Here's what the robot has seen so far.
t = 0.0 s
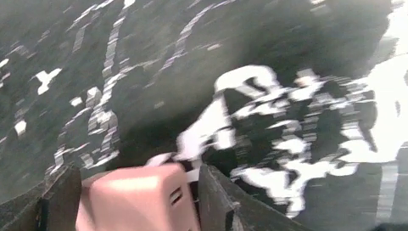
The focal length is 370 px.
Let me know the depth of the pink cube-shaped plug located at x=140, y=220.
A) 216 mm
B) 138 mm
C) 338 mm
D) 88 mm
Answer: B)
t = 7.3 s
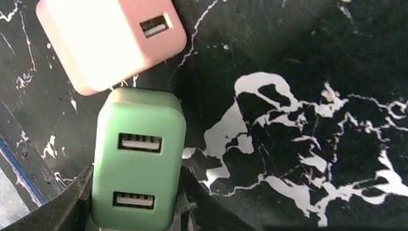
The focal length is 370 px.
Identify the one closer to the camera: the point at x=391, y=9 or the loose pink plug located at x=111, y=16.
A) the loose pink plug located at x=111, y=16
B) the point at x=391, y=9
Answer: B)
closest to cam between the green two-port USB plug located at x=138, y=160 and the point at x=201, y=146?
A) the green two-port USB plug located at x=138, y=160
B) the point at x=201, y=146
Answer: A)
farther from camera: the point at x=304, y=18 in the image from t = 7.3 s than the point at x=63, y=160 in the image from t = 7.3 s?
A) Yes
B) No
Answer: B)
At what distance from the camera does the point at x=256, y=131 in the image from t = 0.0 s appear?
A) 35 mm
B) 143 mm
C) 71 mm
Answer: B)
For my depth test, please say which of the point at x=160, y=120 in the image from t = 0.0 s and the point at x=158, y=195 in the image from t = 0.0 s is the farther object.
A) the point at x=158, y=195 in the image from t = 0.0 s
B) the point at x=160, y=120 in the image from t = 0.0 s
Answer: B)
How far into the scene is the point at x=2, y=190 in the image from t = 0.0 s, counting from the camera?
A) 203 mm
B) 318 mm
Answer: A)
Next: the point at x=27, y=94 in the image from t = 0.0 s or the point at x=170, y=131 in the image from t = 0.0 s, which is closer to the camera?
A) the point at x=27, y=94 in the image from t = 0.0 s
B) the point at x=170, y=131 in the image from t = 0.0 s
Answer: B)
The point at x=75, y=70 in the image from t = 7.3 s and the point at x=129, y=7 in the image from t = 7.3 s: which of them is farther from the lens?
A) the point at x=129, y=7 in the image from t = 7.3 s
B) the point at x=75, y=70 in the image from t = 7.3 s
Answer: B)
